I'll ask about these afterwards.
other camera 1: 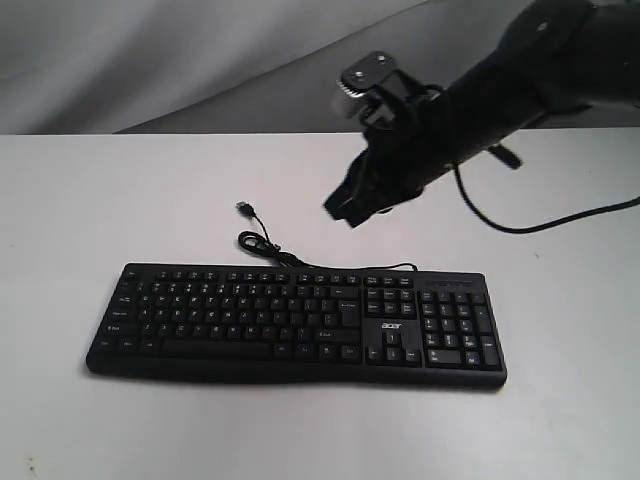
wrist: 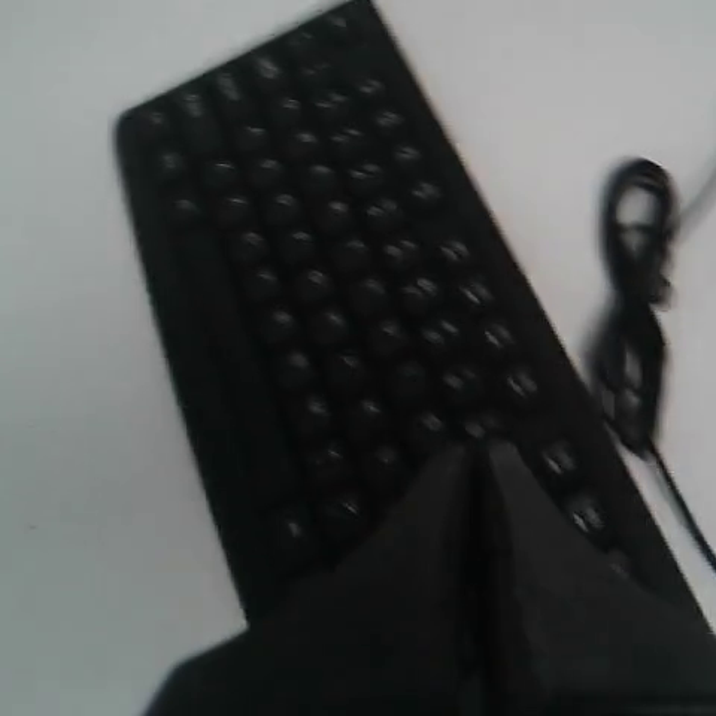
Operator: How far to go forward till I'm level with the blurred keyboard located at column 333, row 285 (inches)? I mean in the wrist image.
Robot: 6.9
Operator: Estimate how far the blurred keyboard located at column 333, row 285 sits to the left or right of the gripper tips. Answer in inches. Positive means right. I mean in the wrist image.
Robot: -2.0
